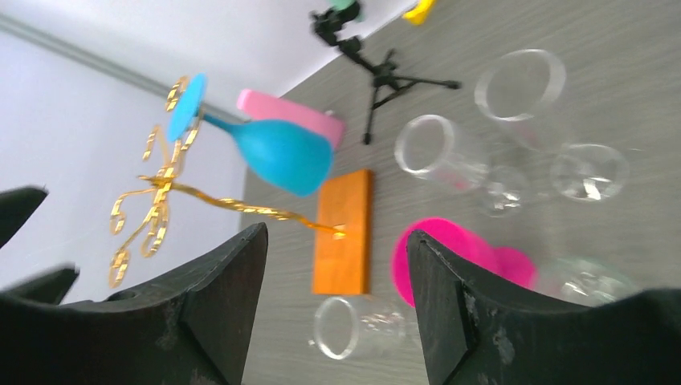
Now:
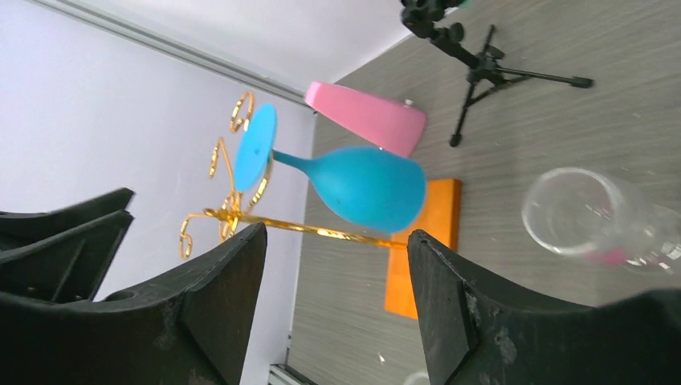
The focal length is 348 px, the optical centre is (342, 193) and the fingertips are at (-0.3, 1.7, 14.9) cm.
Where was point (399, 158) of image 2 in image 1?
[312, 132]
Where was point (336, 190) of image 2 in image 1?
[258, 151]
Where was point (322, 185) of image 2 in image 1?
[246, 145]
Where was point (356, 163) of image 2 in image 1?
[277, 131]
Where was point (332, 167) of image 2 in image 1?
[255, 132]
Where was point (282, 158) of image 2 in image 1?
[210, 119]
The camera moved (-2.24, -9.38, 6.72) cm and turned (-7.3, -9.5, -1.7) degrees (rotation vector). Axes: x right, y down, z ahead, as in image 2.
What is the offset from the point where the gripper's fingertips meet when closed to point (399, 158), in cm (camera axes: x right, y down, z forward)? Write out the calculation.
In image 1: (312, 132)
Lens distortion: small
With the camera's turn undone = (312, 132) rotated by (7.3, 9.5, 1.7) degrees = (372, 85)
Shift in y = 85 − 158 = -73 px
Pixels from centre = 85 − 193 = -108 px
Depth = (focal length × move down − pixels from centre × move ahead) ÷ shift = (348 × (-9.38) − (-108) × 6.72) ÷ (-73) = (-3264.24 − (-725.76)) ÷ (-73) = -2538.48 ÷ (-73) = 34.8 cm
Right of the camera = (x − centre x) × depth ÷ focal length = (399 − 342) × 34.8 ÷ 348 = 5.7 cm
Down from the camera = (y − centre y) × depth ÷ focal length = (158 − 193) × 34.8 ÷ 348 = -3.5 cm
Offset = (right, down, depth) − fingertips = (5.7, -3.5, 34.8) − (-0.3, 1.7, 14.9) = (6.0, -5.2, 19.9) cm
Would the fingertips close on that exact spot? no
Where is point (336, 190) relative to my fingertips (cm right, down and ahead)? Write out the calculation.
In image 1: (258, 151)
Lens distortion: small
With the camera's turn undone = (258, 151) rotated by (7.3, 9.5, 1.7) degrees = (318, 105)
Shift in y = 105 − 190 = -85 px
Pixels from centre = 105 − 193 = -88 px
Depth = (focal length × move down − pixels from centre × move ahead) ÷ shift = (348 × (-9.38) − (-88) × 6.72) ÷ (-85) = (-3264.24 − (-591.36)) ÷ (-85) = -2672.88 ÷ (-85) = 31.4 cm
Right of the camera = (x − centre x) × depth ÷ focal length = (336 − 342) × 31.4 ÷ 348 = -0.5 cm
Down from the camera = (y − centre y) × depth ÷ focal length = (190 − 193) × 31.4 ÷ 348 = -0.3 cm
Offset = (right, down, depth) − fingertips = (-0.5, -0.3, 31.4) − (-0.3, 1.7, 14.9) = (-0.2, -2.0, 16.5) cm
Would the fingertips close on that exact spot? no
